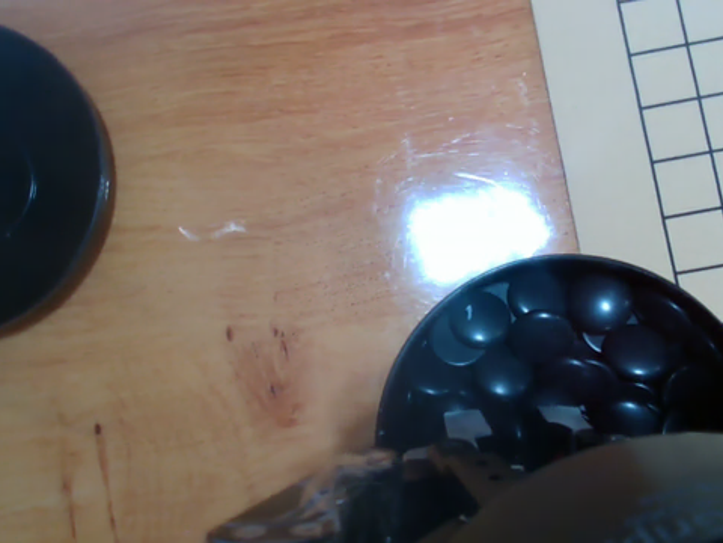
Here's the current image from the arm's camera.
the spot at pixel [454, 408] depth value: 237 millimeters
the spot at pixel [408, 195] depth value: 281 millimeters
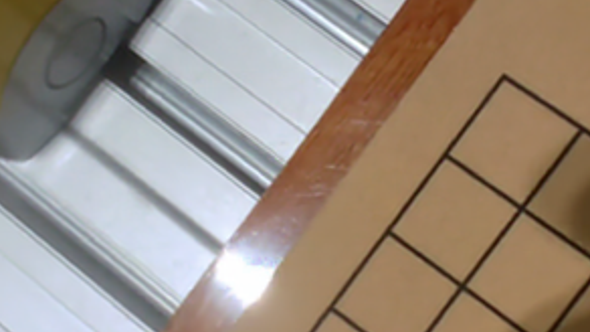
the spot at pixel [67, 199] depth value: 248 millimeters
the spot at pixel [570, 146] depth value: 221 millimeters
